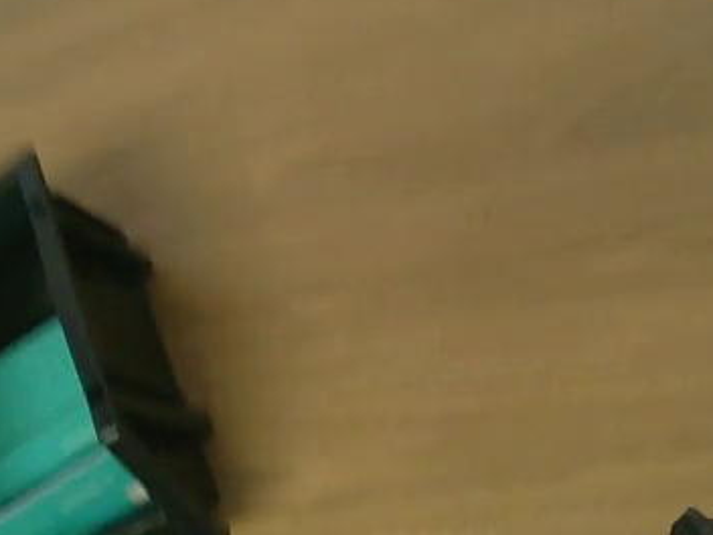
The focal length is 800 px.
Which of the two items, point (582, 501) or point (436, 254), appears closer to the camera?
point (582, 501)

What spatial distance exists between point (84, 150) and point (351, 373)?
0.695 ft

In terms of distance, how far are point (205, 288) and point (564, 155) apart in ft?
0.559

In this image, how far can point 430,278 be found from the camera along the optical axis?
33.0 centimetres

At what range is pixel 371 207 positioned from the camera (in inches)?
13.84

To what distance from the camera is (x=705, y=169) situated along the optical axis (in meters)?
0.303

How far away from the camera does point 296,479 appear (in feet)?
1.054

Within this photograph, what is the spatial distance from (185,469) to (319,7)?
0.235 metres

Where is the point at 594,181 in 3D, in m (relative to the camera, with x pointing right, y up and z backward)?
(0.093, 0.034, -0.318)

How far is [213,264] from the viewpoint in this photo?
0.373m

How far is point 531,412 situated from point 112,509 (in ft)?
0.564

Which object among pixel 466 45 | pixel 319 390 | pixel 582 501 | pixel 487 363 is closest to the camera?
pixel 582 501

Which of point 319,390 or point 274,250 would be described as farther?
point 274,250

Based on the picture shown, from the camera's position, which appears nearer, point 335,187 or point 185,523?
point 185,523

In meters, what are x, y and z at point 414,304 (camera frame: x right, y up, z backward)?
(0.023, -0.016, -0.328)

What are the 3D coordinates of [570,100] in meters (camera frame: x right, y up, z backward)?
(0.088, 0.069, -0.333)

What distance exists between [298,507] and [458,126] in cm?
17.5

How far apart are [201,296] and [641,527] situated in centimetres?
21.1

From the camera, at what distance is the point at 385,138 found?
36.1 centimetres

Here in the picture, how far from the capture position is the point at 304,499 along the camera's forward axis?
317mm

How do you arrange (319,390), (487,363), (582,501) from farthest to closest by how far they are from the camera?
(319,390) → (487,363) → (582,501)

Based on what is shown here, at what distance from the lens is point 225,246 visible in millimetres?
374

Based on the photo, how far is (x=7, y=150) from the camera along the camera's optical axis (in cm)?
45.8
